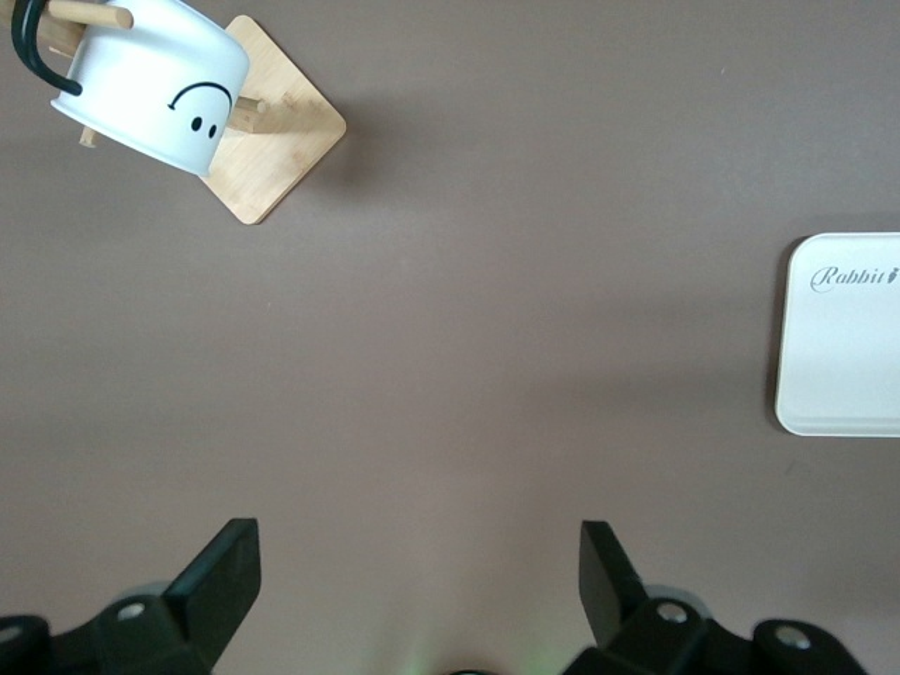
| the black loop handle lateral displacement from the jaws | 21.3 centimeters left |
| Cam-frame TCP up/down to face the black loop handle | Up |
